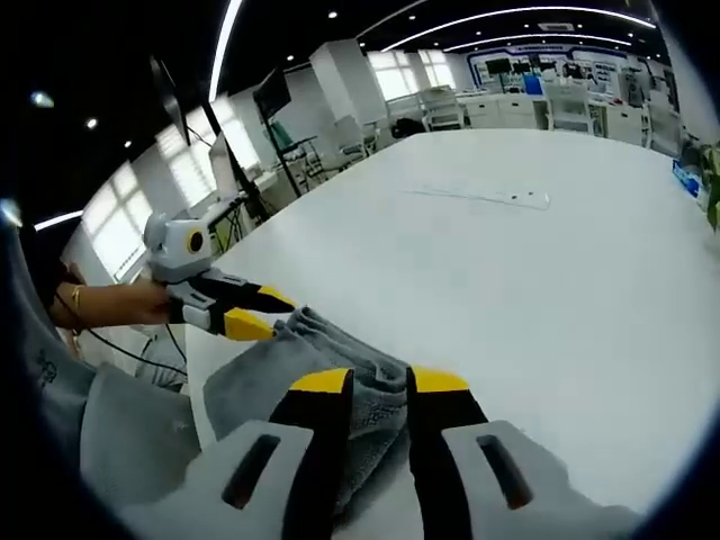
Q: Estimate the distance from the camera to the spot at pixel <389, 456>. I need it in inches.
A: Seen from the camera, the spot at pixel <389, 456> lies at a depth of 5.2 in.
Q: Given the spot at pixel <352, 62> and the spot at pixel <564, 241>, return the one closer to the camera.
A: Out of the spot at pixel <352, 62> and the spot at pixel <564, 241>, closest to the camera is the spot at pixel <564, 241>.
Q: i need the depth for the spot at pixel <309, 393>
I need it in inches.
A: In this image, the depth of the spot at pixel <309, 393> is roughly 3.2 in.
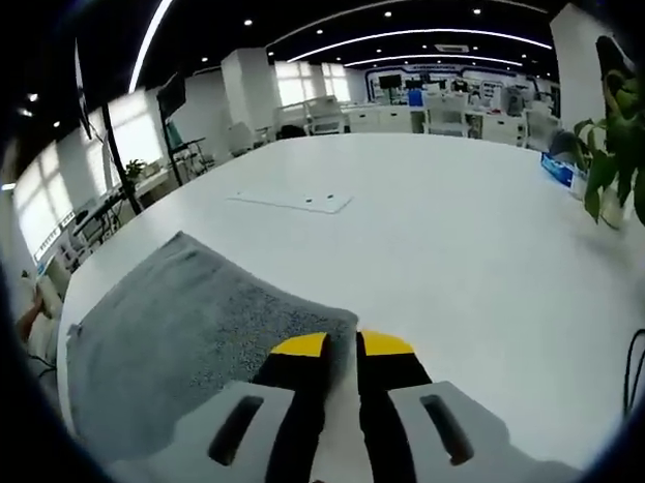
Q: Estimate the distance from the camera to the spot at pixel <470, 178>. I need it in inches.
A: Seen from the camera, the spot at pixel <470, 178> lies at a depth of 12.4 in.
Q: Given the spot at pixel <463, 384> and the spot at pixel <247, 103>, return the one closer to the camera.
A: Out of the spot at pixel <463, 384> and the spot at pixel <247, 103>, closest to the camera is the spot at pixel <463, 384>.
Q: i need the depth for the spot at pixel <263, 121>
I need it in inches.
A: In this image, the depth of the spot at pixel <263, 121> is roughly 149.4 in.
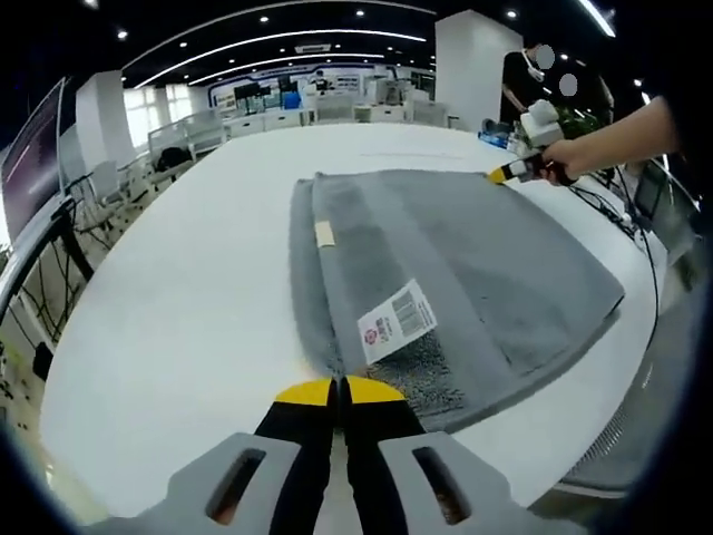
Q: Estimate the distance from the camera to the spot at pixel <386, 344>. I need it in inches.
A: Seen from the camera, the spot at pixel <386, 344> lies at a depth of 4.9 in.
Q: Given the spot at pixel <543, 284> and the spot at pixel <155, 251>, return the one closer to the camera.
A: Out of the spot at pixel <543, 284> and the spot at pixel <155, 251>, closest to the camera is the spot at pixel <543, 284>.
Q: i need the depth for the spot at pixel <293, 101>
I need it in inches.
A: In this image, the depth of the spot at pixel <293, 101> is roughly 103.4 in.
